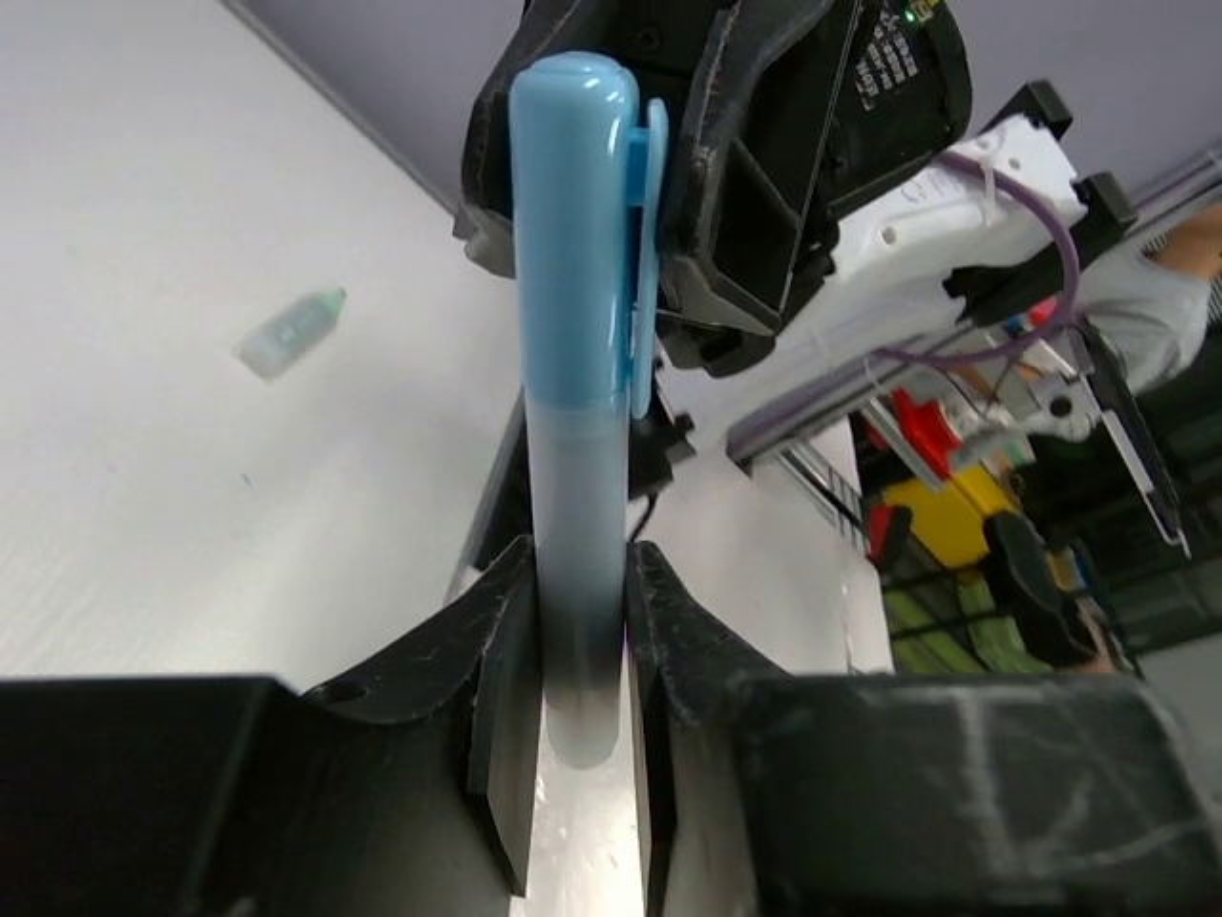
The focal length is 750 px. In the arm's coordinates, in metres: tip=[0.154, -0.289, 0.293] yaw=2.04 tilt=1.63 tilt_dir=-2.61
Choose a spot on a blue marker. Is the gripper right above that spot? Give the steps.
Blue marker: pixel (587, 167)
Spot straight below the gripper: (126, 865)
Gap right in the picture ≈ -0.054 m, after correcting for the viewing angle (in raw pixels, the point is right of the landing spot)
Gap up in the picture ≈ -0.011 m, after correcting for the viewing angle (in raw pixels, the point is above the landing spot)
Picture right, in the arm's axes = (cos(yaw), sin(yaw)) = (cos(2.04), sin(2.04)) = (-0.452, 0.892)
Picture up, in the arm's axes = (-sin(yaw), cos(yaw)) = (-0.892, -0.452)
Move = gap right * picture right + gap up * picture up = -0.054 * (-0.452, 0.892) + (-0.011) * (-0.892, -0.452) = (0.034, -0.043) m
Target = tip + move = (0.154, -0.289) + (0.034, -0.043) = (0.188, -0.332) m
Length of the move = sqrt(0.034^2 + (-0.043)^2) = 0.055 m
Lined up (within 0.02 m)? 0.055 >= 0.02, so no
